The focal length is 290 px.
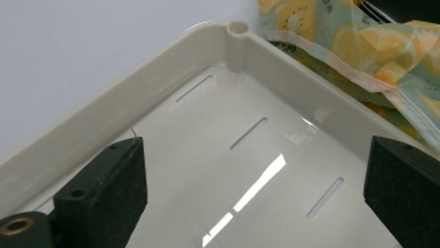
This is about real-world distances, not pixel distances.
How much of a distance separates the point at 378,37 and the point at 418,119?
47 millimetres

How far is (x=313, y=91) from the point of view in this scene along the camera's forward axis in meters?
0.18

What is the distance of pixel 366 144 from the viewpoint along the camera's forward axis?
0.580ft

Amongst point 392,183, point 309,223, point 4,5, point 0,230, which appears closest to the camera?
point 0,230

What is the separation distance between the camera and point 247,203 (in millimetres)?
176

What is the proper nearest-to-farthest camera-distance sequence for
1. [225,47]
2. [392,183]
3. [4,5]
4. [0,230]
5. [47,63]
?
1. [0,230]
2. [392,183]
3. [225,47]
4. [47,63]
5. [4,5]

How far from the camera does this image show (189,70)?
8.76 inches

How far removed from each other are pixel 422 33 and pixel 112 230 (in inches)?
6.15

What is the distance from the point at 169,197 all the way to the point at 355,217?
0.11 meters

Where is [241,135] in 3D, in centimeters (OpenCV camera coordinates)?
(1.4, 0.8, 20.1)

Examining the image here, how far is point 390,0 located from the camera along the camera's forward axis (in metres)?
0.19

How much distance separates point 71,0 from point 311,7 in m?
0.23

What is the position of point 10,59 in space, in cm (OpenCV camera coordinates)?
(-17.6, -5.5, 24.9)

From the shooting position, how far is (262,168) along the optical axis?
188 millimetres

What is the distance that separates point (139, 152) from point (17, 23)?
0.851 ft

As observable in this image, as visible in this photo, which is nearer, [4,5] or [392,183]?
[392,183]

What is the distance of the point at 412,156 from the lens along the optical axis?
8.0cm

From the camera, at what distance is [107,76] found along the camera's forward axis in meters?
0.23

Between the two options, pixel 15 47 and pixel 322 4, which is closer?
pixel 322 4

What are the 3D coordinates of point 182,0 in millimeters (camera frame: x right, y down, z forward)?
(-35, -115, 279)

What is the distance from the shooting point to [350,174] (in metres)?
0.18

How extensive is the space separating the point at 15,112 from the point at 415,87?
262 millimetres
